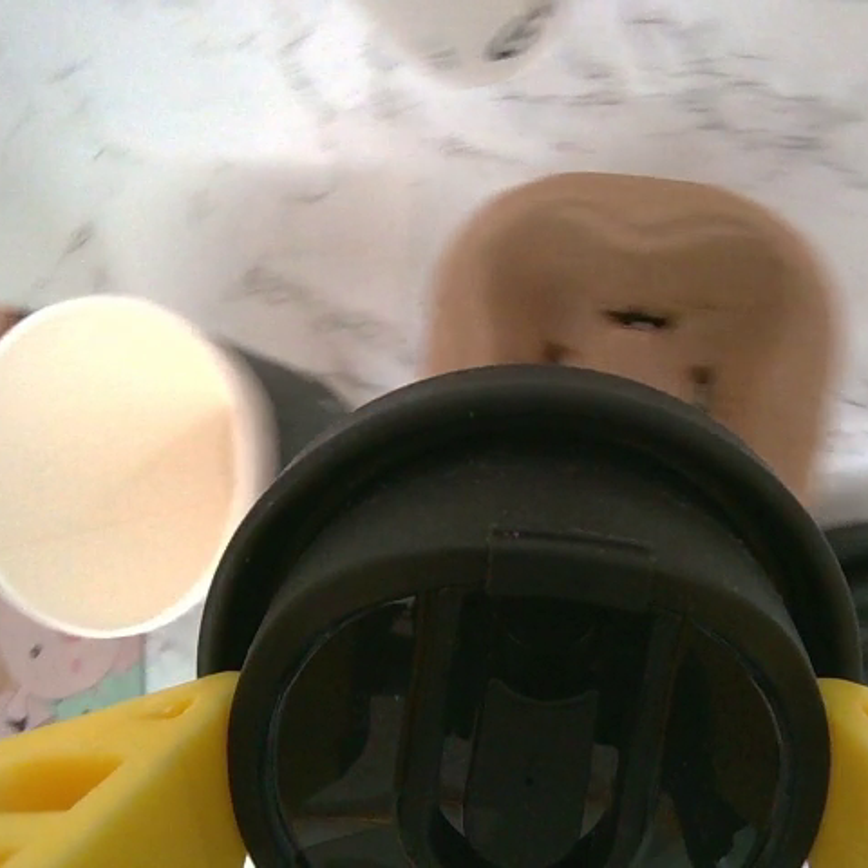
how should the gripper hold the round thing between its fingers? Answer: firmly by its sides, kept level
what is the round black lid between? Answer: the round black lid is between the two yellow gripper fingers.
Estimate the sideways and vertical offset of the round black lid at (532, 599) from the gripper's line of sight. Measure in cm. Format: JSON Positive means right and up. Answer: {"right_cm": 0.1, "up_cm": 2.5}
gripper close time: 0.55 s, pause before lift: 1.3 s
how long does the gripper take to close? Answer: the gripper takes 0.55 s to close.
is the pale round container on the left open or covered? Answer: open at the top
